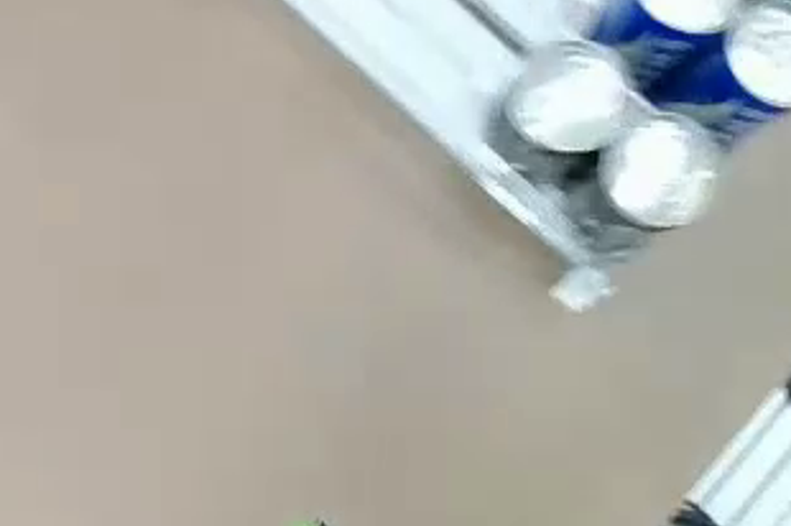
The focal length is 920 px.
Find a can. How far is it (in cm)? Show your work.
Position in the image: (769, 67)
Opposite edges: (723, 44), (782, 114)
Span in pixels = √((782 − 723)² + (114 − 44)²) = 92 px
Actual span ≈ 4.1 cm
Depth = focal length × actual span / span in pixels = 920 × 4.1 / 92 = 41.0 cm
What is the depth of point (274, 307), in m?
0.49
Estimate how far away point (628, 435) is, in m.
0.52
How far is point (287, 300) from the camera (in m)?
0.49
